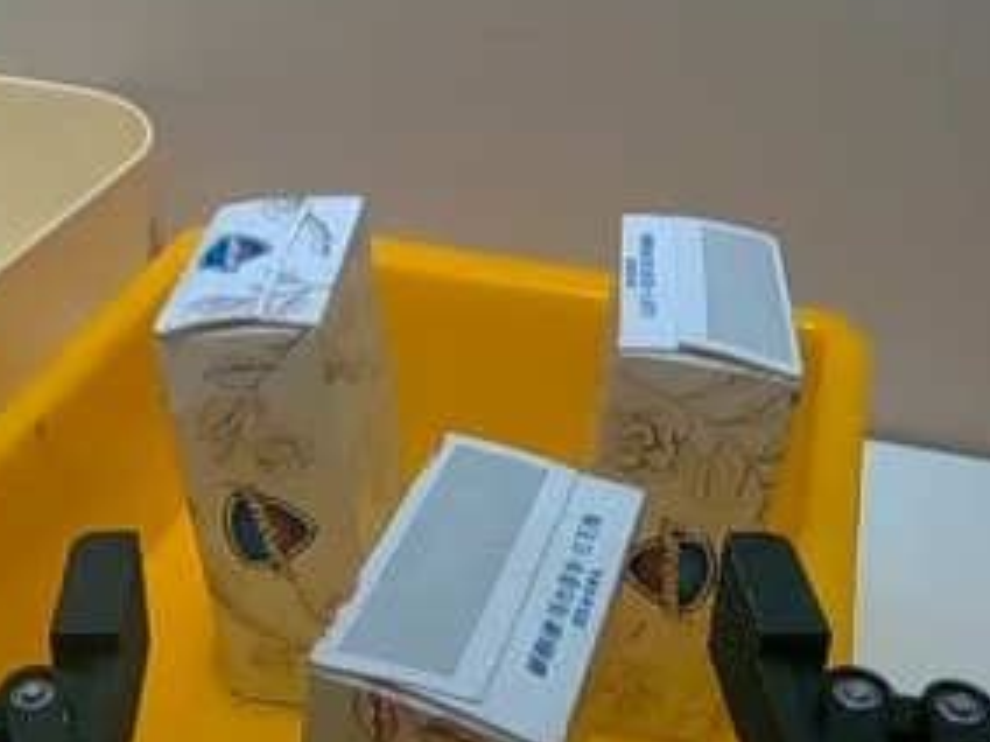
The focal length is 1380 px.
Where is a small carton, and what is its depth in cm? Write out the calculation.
Location: (456, 659)
Endpoints: (323, 638), (578, 698)
Apparent span = √((578 − 323)² + (698 − 638)²) = 262 px
Actual span ≈ 3.5 cm
Depth = focal length × actual span ÷ apparent span = 1380 × 3.5 ÷ 262 = 18.4 cm
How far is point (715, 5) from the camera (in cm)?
37.6
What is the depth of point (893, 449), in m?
0.413
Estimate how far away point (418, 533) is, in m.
0.204
